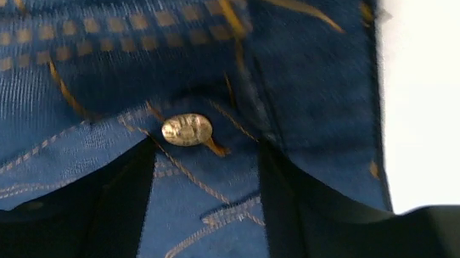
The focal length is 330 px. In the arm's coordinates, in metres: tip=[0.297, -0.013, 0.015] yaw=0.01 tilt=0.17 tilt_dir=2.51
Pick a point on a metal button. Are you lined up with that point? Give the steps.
Metal button: at (187, 130)
Going straight down, the gripper lands at: (205, 143)
Error right in the picture ~ -0.005 m
Error up in the picture ~ 0.019 m
Picture right, in the arm's axes = (cos(yaw), sin(yaw)) = (cos(0.01), sin(0.01)) = (1.000, 0.010)
Picture up, in the arm's axes = (-sin(yaw), cos(yaw)) = (-0.010, 1.000)
Move = error right * picture right + error up * picture up = -0.005 * (1.000, 0.010) + 0.019 * (-0.010, 1.000) = (-0.005, 0.019) m
Goal = tip + move = (0.297, -0.013) + (-0.005, 0.019) = (0.292, 0.006) m
Distance to move = sqrt((-0.005)**2 + 0.019**2) = 0.01965 m
Lined up (within 0.02 m)? 0.01965 < 0.02, so yes
